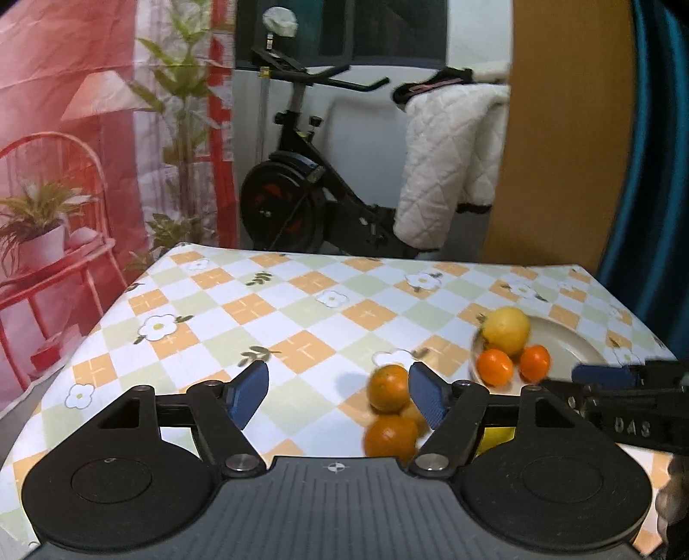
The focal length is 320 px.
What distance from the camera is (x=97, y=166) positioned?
61.2cm

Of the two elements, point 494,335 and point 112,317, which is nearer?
point 494,335

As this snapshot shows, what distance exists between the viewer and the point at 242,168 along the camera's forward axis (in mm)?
1475

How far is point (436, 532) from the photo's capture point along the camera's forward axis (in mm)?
39

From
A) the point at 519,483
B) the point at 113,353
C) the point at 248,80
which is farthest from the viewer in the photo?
the point at 248,80

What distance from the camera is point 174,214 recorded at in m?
0.897

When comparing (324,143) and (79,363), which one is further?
(324,143)

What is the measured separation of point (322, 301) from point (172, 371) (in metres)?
0.214

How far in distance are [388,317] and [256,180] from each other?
1124 mm

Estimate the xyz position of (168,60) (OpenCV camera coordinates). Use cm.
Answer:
(-48.5, -66.2, 65.0)

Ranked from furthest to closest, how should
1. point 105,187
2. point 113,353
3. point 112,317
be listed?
1. point 105,187
2. point 112,317
3. point 113,353

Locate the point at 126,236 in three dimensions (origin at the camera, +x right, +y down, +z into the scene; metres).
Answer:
(-0.600, -0.158, 0.766)

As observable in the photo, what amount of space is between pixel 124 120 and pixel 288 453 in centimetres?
87.8

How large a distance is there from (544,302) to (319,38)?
1.632 m

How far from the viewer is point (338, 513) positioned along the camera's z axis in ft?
0.146

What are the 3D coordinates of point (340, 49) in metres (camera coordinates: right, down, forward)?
(0.015, -1.195, 1.264)

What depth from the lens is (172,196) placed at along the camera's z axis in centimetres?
87.1

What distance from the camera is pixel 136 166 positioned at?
71.9 centimetres

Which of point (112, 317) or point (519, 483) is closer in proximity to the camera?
point (519, 483)

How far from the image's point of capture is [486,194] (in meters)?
0.816

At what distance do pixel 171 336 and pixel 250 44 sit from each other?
1.719m

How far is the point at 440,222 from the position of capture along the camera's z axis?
86.5 cm

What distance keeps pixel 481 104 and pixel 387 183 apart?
0.684 m
